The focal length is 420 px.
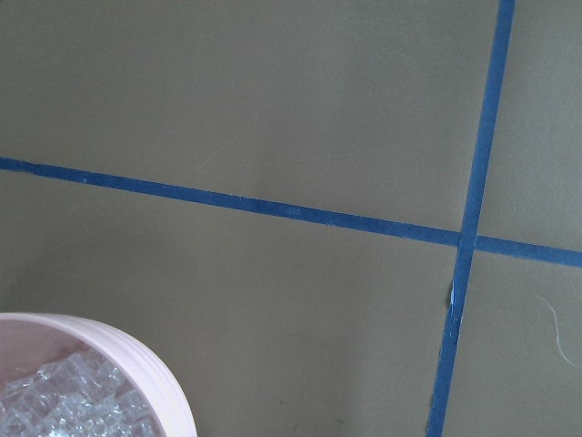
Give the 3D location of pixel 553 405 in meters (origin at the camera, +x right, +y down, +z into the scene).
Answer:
(0.172, 0.124, 0.275)

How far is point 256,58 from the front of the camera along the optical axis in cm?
31.4

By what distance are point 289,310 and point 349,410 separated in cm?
8.0

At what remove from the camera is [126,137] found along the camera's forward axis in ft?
1.07

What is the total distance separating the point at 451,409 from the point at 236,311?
0.532 ft

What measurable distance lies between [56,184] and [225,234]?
0.476ft

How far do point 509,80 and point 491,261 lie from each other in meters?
0.12

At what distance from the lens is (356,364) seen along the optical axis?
0.29 metres

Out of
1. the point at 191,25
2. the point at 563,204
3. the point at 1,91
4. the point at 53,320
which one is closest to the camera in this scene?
the point at 53,320

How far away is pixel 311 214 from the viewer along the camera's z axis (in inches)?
11.95

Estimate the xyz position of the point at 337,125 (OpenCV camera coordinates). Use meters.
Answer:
(0.033, -0.066, 0.303)

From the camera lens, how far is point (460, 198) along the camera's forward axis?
11.34 inches

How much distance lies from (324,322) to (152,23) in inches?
10.37

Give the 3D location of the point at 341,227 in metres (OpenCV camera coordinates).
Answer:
(0.035, 0.007, 0.300)

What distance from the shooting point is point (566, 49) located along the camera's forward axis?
0.923ft

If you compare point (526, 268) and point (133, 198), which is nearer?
point (526, 268)

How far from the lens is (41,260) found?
33.5cm

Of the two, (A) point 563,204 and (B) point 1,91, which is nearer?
(A) point 563,204

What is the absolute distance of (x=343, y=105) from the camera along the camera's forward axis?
0.30 m

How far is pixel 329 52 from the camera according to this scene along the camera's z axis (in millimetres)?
306

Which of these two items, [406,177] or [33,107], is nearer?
[406,177]

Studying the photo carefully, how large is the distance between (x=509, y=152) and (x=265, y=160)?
0.553 feet

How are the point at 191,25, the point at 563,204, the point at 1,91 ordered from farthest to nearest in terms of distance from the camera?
1. the point at 1,91
2. the point at 191,25
3. the point at 563,204
